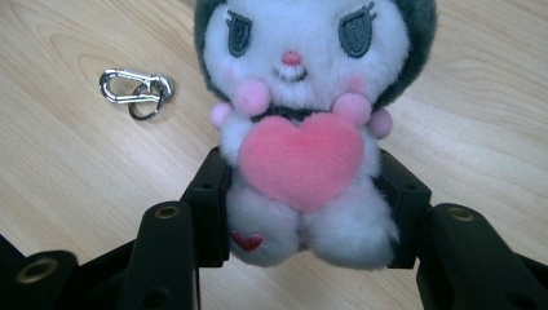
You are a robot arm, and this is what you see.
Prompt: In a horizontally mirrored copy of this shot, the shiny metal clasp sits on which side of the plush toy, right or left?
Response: Right

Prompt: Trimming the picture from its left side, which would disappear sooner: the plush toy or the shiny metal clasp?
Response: The shiny metal clasp

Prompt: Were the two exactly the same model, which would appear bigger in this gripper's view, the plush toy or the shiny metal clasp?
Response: The plush toy

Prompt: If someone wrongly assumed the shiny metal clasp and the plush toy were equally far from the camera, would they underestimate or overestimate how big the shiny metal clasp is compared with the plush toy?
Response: Underestimate

